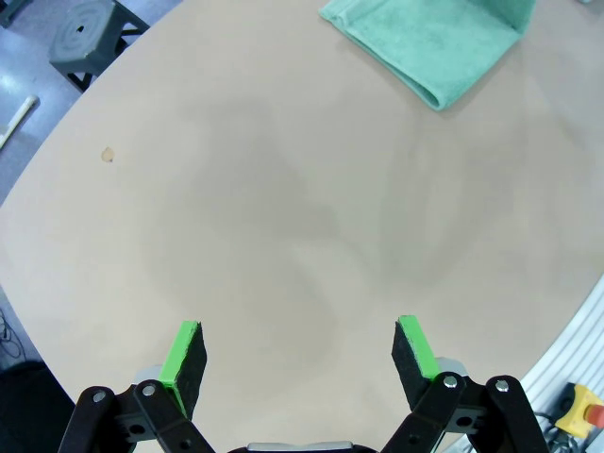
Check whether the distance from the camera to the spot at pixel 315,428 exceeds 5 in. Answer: yes
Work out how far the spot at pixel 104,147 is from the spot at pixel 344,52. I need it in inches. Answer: 11.2
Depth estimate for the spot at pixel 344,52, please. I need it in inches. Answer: 12.8
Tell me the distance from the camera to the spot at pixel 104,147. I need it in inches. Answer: 13.2
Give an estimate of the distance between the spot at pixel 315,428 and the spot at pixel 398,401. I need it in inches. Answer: 3.5
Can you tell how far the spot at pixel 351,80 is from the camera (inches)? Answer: 12.7
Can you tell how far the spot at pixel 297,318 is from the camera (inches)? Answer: 12.5
